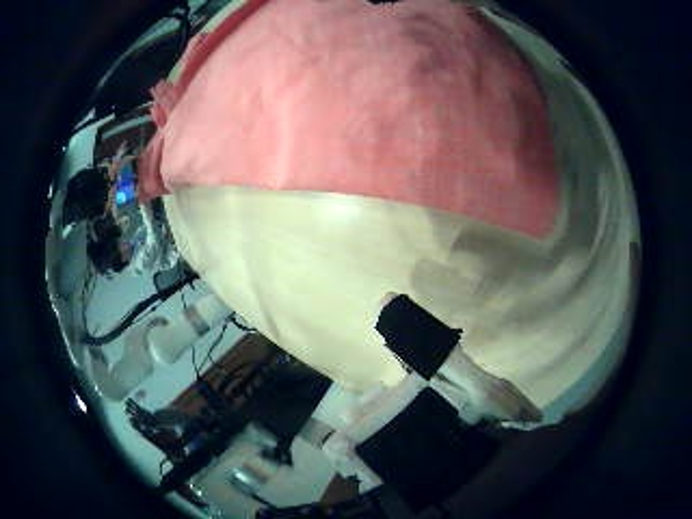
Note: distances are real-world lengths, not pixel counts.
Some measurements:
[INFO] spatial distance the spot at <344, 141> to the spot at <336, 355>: 22.8 centimetres
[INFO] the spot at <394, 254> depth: 9.7 centimetres
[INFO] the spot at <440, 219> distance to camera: 7.6 centimetres
